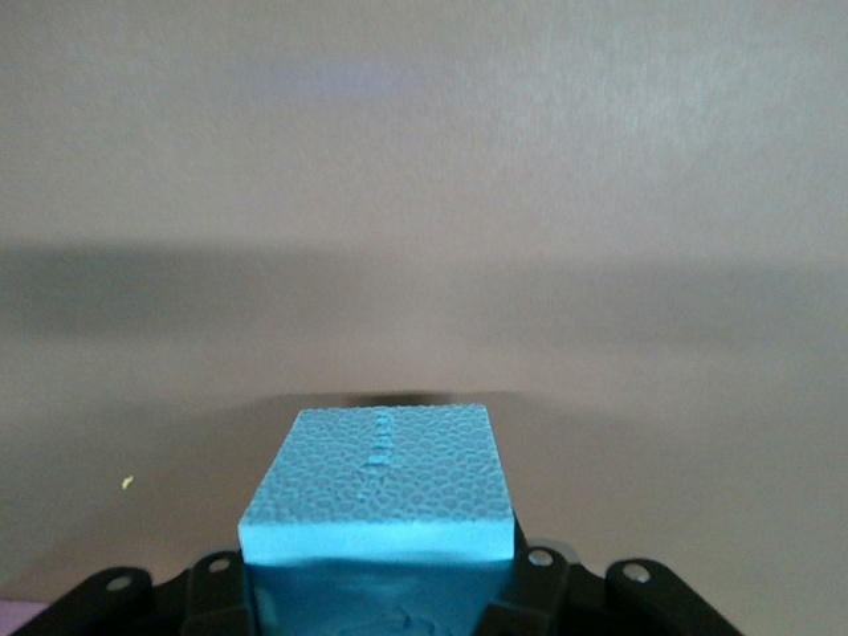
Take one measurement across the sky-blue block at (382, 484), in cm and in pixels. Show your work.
True size ~ 5.6 cm
Edge pixels: (259, 486), (506, 483)
Size in the image = sqrt((506 - 259)**2 + (486 - 483)**2) = 247 px
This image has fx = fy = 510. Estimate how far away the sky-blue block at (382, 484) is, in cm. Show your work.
Depth = focal length * true size / size in the image = 510 * 5.6 / 247 = 11.6 cm
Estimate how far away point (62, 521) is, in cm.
19.1
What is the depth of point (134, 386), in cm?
18.0
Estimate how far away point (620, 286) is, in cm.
18.0
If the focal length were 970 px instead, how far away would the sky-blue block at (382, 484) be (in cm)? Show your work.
Depth = focal length * true size / size in the image = 970 * 5.6 / 247 = 22.0 cm
